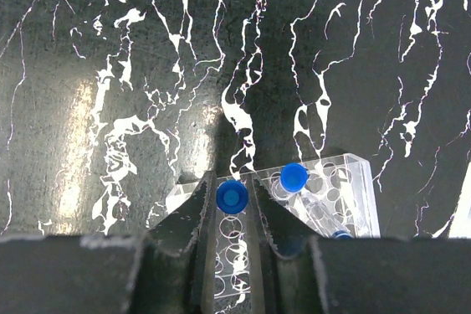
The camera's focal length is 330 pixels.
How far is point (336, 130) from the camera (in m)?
0.241
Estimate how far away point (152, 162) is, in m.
0.244
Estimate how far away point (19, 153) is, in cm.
24.4
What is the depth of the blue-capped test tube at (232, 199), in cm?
12.6
